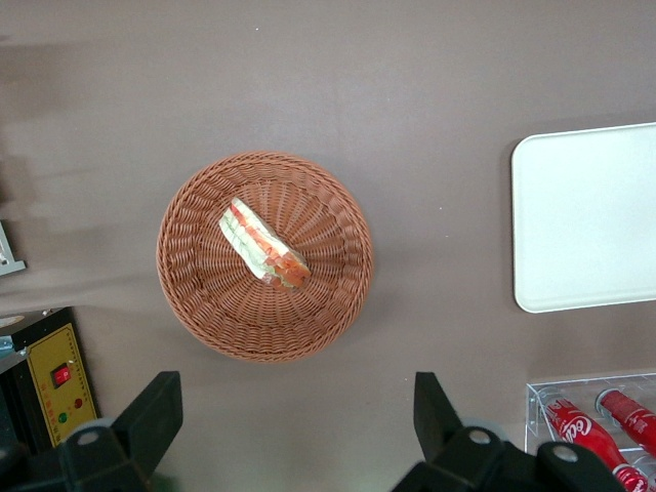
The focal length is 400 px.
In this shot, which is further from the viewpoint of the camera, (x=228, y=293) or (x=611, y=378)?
(x=611, y=378)

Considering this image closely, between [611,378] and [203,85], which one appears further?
[611,378]

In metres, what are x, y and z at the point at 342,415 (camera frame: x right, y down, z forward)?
(0.019, 0.266, 0.642)

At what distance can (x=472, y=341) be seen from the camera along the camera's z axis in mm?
622

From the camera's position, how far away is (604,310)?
0.615 metres

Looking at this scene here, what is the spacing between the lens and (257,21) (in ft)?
1.747

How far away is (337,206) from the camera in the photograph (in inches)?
21.64

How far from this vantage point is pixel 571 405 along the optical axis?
1.957 ft

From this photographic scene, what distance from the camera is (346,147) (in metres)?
0.565

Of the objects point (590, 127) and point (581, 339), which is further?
point (581, 339)

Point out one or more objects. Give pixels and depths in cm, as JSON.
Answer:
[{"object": "sandwich", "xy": [263, 244], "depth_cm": 48.5}, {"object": "round reddish-brown wicker basket", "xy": [190, 297], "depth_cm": 56.8}, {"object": "cream tray", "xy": [584, 216], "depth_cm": 58.5}]

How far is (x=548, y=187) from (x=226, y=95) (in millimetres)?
480

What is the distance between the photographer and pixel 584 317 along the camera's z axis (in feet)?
2.024

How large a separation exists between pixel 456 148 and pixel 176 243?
0.416m

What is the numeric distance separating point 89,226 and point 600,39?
0.767 meters

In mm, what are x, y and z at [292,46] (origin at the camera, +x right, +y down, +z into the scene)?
(-52, -279, 539)

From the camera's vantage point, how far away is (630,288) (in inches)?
23.92

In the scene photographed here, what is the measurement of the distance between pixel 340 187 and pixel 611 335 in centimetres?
49.2
